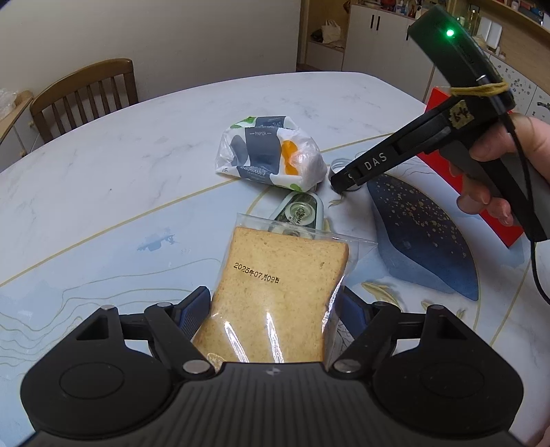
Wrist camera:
Q1. camera-to-spot at (426, 109) minus camera-to-spot at (252, 251)?
A1. 4 in.

Q2. camera-to-spot at (246, 313) minus camera-to-spot at (374, 345)?
A2. 3 in.

Q3. camera-to-spot at (179, 28) minus camera-to-spot at (290, 244)?
A3. 24 in.

Q4. How much distance separates the camera from the spot at (184, 236)?
A4. 9 in.

Q5. How far do you reckon the spot at (252, 251) is from the spot at (179, 28)?
A5. 43 in.

Q6. How far is the spot at (184, 236) located from the spot at (246, 313)?
A6. 4 in.

